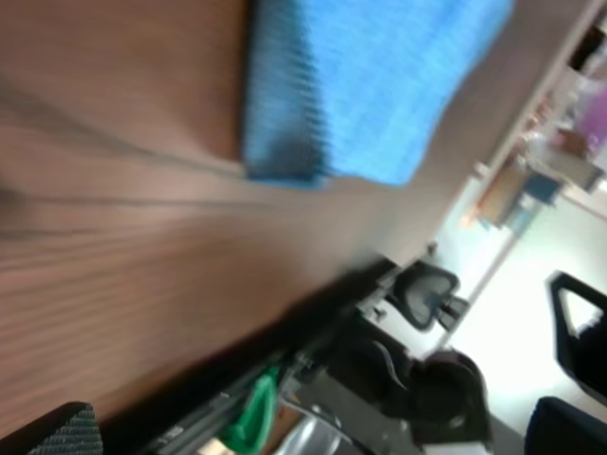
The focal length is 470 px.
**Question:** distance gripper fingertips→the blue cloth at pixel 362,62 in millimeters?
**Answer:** 173 mm

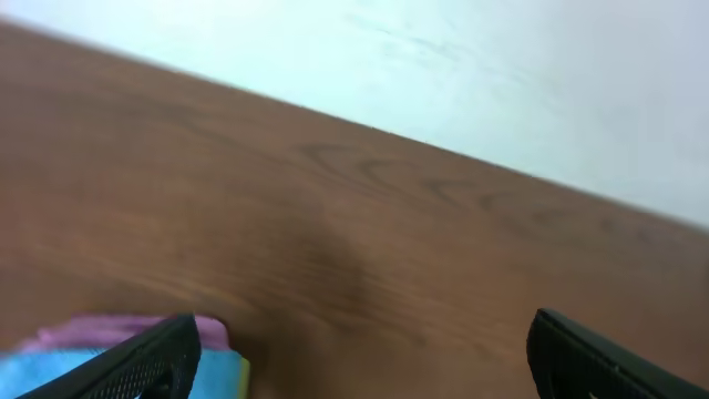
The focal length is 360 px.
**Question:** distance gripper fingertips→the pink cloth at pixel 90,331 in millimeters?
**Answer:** 297 mm

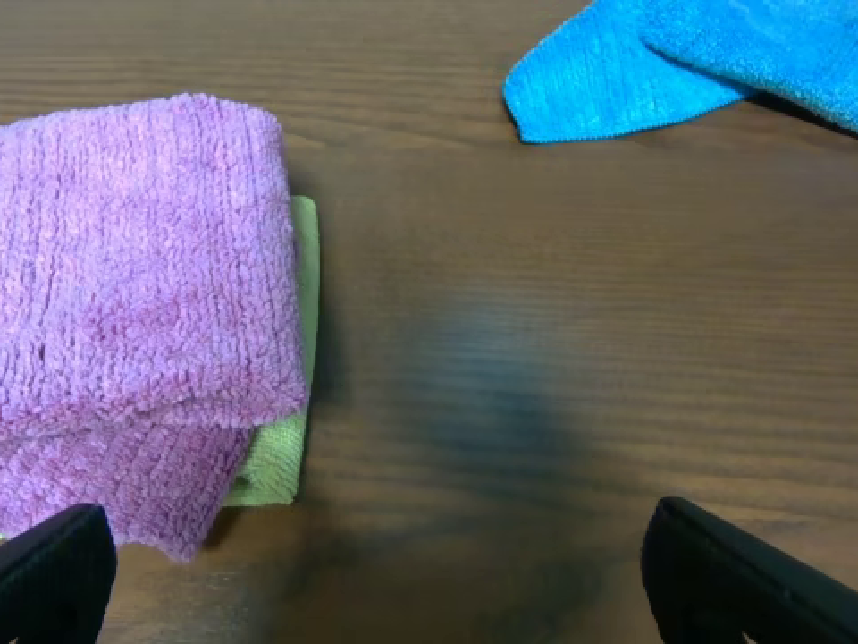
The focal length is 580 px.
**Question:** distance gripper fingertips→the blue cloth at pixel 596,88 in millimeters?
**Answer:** 273 mm

